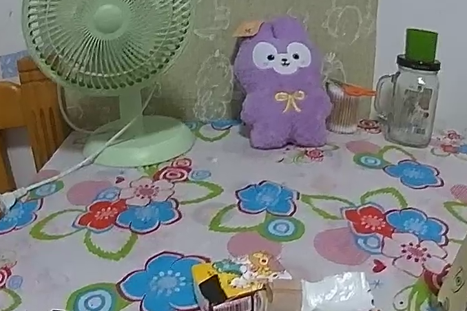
Q1. If the robot visits the purple plush toy first and then the green lid, which way does it travel between them, right or left?
(a) left
(b) right
A1. b

Q2. If this photo were flipped top-to-bottom, would the green desk fan appear to the left or right of the green lid?
(a) right
(b) left
A2. b

Q3. If you edit the photo so the purple plush toy and the green desk fan trade places, would the purple plush toy then be on the right or left of the green desk fan?
(a) right
(b) left
A3. b

